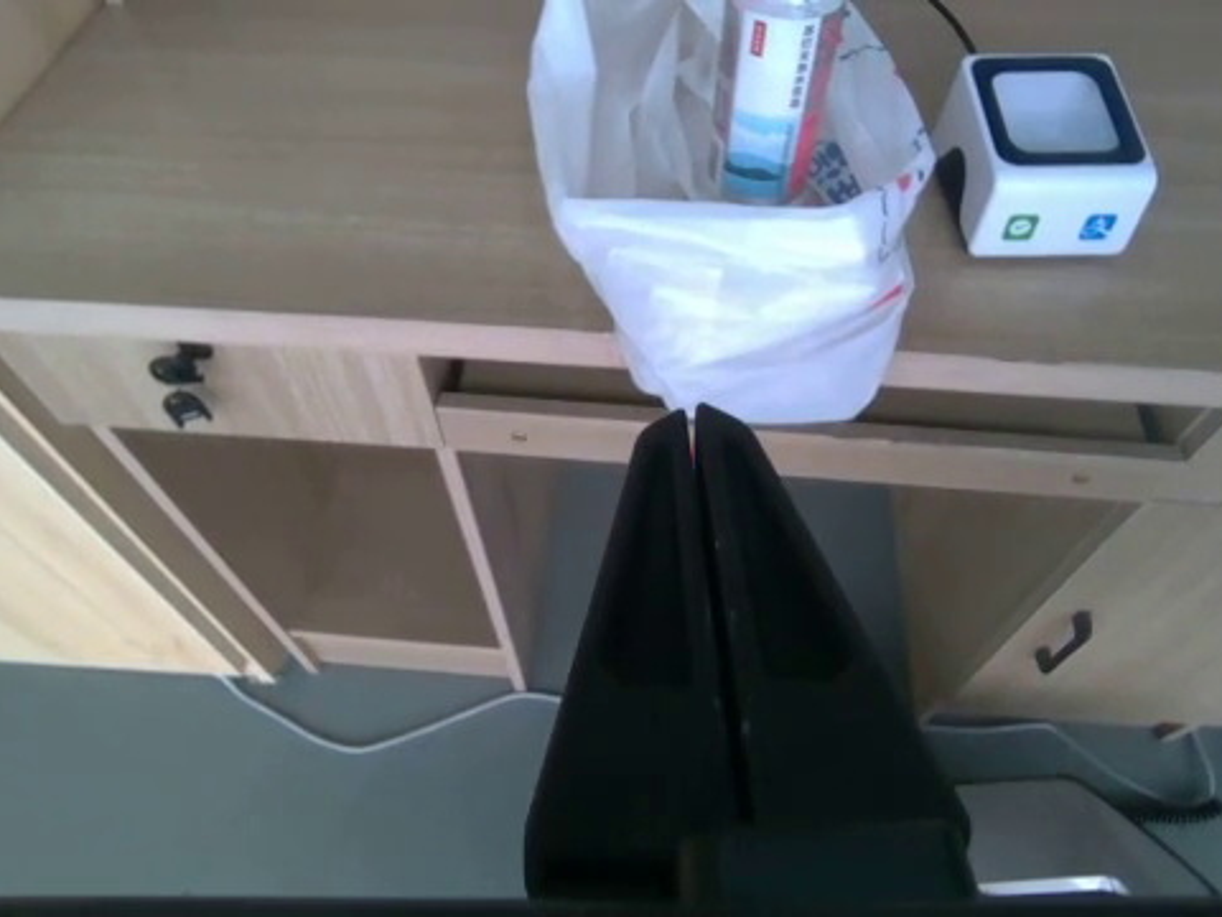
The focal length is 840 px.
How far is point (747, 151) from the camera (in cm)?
40.0
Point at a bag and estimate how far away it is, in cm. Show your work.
Pixel: (742, 281)
Edge pixels: (551, 211), (907, 211)
Size in pixels = 907 - 551 = 356 px
Real size ≈ 16.1 cm
Depth = focal length · real size / size in pixels = 840 · 16.1 / 356 = 38.0 cm
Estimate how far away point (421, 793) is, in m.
0.95
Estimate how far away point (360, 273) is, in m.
0.47
